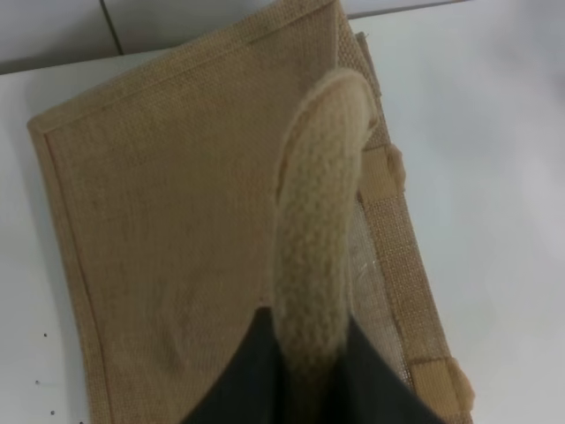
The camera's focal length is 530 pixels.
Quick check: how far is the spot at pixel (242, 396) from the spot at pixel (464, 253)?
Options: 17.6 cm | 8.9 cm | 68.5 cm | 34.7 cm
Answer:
34.7 cm
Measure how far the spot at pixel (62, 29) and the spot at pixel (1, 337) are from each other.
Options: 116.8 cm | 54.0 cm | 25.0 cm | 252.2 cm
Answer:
25.0 cm
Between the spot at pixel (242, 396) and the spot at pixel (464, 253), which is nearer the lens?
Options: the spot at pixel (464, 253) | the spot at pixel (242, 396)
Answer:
the spot at pixel (242, 396)
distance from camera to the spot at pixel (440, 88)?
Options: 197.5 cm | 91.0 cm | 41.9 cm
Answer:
41.9 cm
